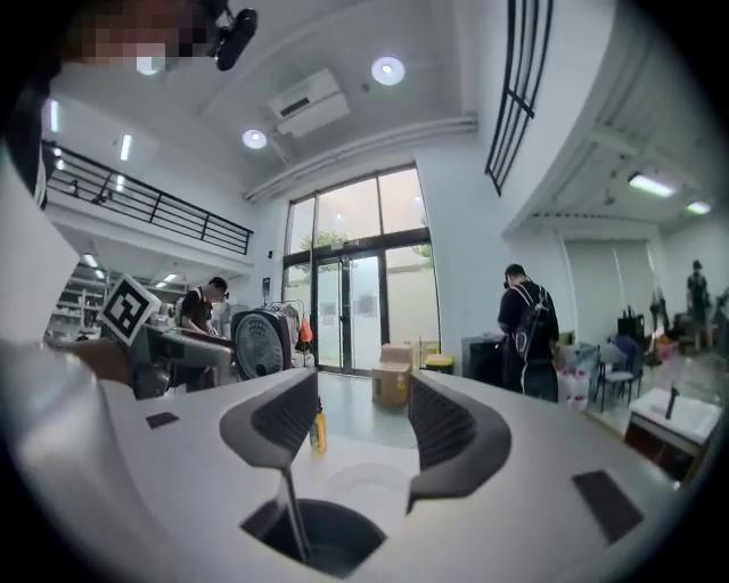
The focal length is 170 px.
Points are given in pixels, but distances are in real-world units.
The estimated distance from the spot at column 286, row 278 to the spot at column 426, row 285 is 3.3 meters.
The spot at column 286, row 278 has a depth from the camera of 4.1 meters.
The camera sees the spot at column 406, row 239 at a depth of 3.1 meters.
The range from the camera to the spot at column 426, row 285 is 2.9 meters.
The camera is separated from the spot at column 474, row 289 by 2.4 meters.
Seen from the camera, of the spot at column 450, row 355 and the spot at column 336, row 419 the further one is the spot at column 450, row 355.
